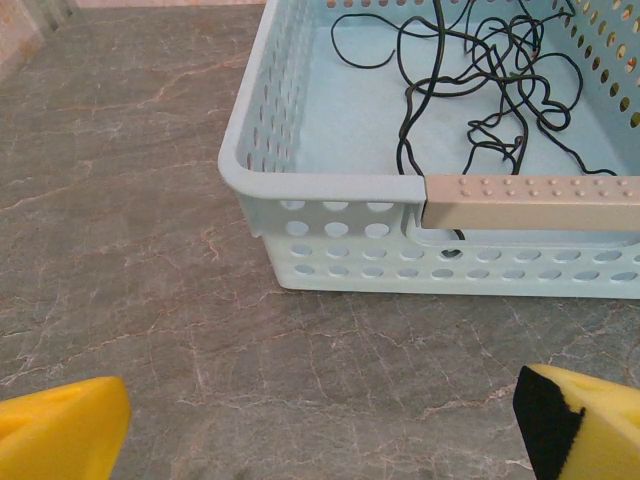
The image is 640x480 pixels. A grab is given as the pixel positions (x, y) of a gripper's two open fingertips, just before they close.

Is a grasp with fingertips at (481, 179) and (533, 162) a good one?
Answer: No

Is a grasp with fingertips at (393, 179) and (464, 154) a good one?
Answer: No

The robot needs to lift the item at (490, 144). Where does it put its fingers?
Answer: [[462, 161], [510, 135]]

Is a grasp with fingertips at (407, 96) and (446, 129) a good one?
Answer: Yes

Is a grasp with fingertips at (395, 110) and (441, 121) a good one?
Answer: Yes

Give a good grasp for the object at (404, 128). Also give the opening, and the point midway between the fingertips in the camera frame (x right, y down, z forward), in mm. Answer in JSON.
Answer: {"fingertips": [[398, 105], [443, 114]], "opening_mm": 30, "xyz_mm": [70, -87, 260]}

